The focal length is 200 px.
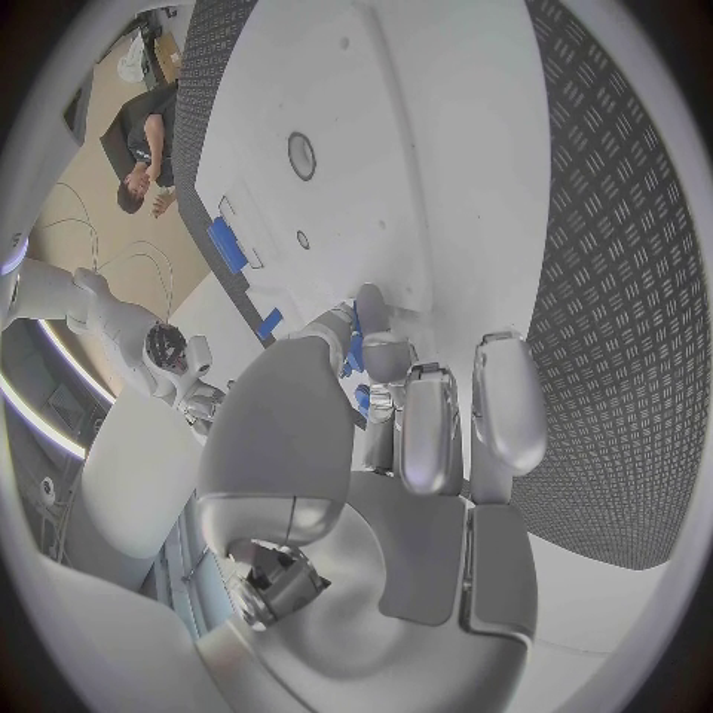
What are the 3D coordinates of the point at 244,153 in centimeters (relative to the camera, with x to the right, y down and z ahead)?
(-9.1, -12.9, 11.0)

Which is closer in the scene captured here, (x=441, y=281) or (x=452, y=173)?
(x=452, y=173)

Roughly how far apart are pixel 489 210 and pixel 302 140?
0.309ft

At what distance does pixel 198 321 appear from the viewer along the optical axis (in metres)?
1.101

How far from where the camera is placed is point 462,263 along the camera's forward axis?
0.084 meters

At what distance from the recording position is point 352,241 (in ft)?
0.351

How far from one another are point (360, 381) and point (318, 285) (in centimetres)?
12.6

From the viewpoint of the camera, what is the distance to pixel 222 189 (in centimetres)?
16.4

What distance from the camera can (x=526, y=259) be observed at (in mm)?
63

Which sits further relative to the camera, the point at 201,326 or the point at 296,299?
the point at 201,326

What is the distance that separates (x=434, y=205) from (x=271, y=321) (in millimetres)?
223

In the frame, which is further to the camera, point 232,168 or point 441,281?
point 232,168

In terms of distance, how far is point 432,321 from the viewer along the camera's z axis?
11.8 cm

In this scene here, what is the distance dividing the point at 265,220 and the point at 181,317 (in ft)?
4.560

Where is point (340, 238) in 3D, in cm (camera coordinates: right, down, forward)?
(-1.2, -5.7, 11.0)

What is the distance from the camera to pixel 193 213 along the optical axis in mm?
306

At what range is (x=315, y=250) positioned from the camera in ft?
0.433

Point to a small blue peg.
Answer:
[357, 351]
